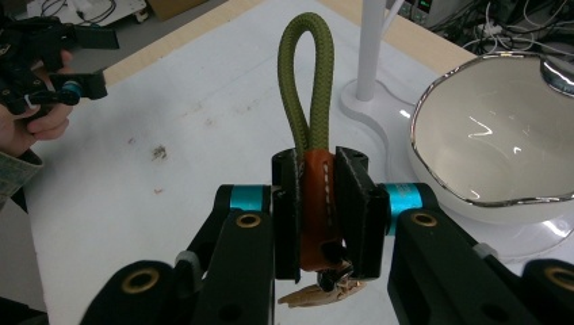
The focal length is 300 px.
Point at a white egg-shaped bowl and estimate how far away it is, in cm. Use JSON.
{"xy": [490, 150], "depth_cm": 28.0}
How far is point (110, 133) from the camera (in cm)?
40.4
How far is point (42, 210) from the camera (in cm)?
35.7
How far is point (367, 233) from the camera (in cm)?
7.7
